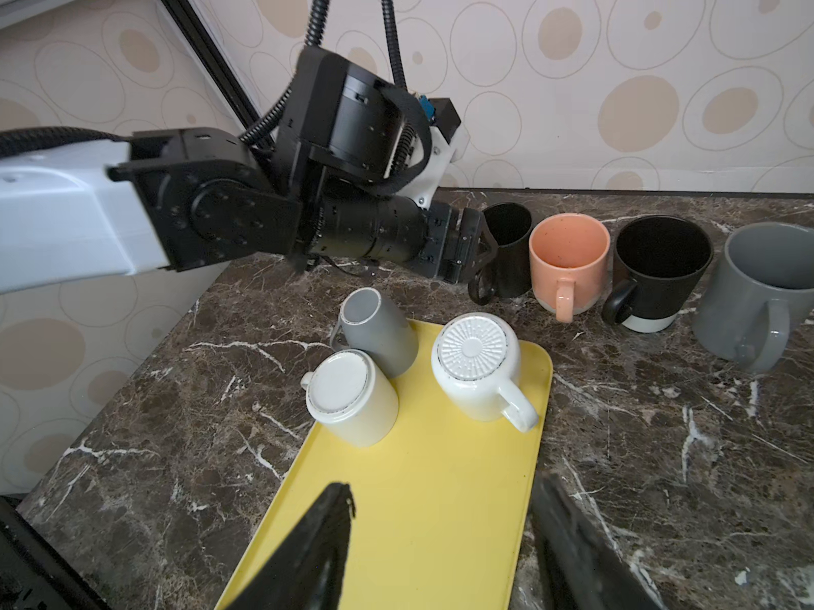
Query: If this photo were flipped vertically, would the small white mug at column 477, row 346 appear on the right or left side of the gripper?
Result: Right
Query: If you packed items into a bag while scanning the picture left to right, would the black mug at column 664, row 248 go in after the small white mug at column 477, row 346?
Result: Yes
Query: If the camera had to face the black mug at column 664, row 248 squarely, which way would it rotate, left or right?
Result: Right
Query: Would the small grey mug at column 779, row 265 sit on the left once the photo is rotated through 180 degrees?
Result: Yes
